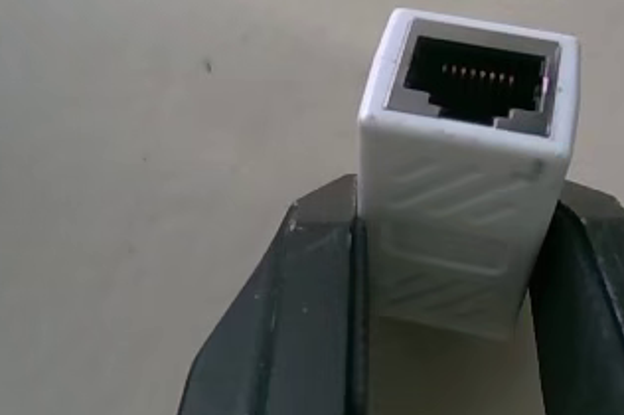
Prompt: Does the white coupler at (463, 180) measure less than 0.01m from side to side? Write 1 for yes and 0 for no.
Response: 0

